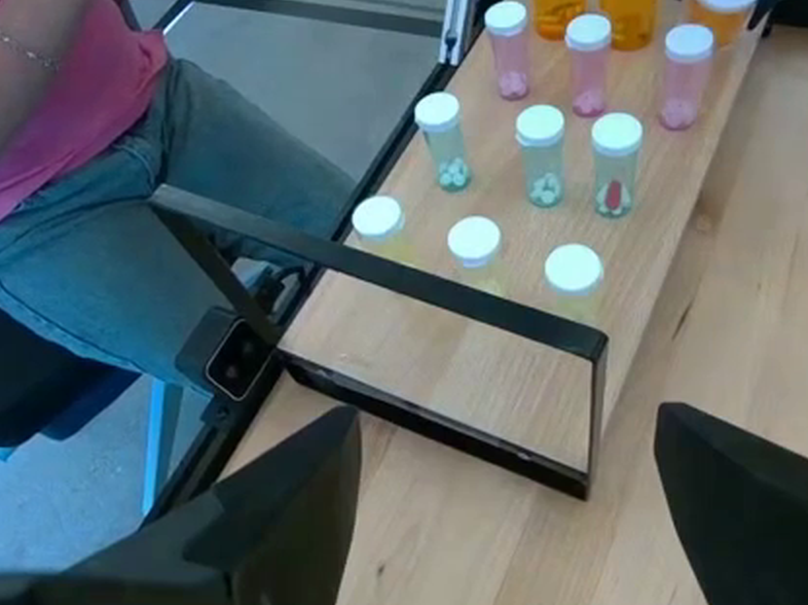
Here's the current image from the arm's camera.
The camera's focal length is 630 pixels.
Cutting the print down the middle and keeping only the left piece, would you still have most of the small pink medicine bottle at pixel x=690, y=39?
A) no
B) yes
A) no
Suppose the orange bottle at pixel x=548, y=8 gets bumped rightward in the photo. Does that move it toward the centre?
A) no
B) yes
A) no
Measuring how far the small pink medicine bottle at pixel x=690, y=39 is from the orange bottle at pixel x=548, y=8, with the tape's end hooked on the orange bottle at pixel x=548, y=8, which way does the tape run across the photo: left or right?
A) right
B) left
A) right
